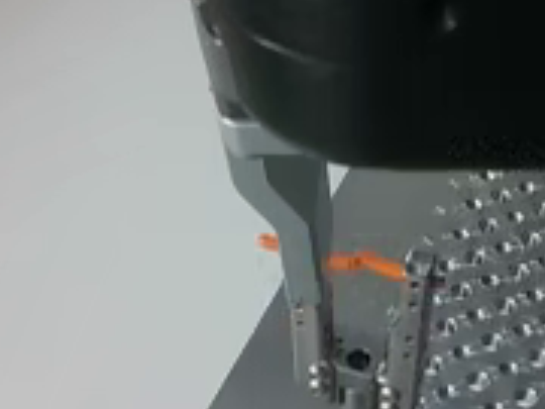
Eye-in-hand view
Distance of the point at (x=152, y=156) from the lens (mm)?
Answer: Around 460 millimetres.
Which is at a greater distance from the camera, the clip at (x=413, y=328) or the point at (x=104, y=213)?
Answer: The point at (x=104, y=213).
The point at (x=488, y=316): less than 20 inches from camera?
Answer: Yes.
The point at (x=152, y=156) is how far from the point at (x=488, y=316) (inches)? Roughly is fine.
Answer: Around 7 inches.
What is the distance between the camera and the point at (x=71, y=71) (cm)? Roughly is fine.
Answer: Around 51 centimetres.
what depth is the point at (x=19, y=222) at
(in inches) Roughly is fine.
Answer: Around 17 inches.
